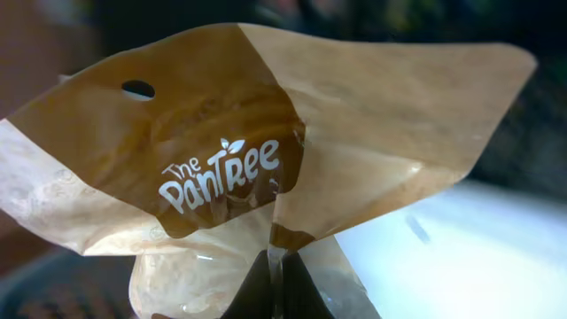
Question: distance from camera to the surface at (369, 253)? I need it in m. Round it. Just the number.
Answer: 0.47

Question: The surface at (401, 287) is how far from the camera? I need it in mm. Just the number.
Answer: 452

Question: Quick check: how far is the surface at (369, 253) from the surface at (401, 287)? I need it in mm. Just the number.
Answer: 69

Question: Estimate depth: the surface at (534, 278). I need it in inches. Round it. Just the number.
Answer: 13

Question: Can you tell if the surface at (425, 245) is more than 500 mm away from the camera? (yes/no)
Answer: No.

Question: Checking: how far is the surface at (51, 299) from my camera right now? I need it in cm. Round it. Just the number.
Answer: 42

